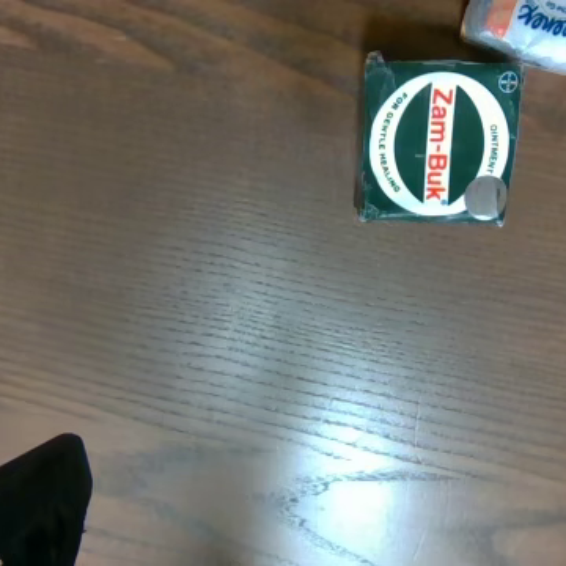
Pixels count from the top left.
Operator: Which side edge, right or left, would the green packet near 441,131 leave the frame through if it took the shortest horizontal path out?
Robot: Right
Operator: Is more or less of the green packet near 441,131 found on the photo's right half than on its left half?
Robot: More
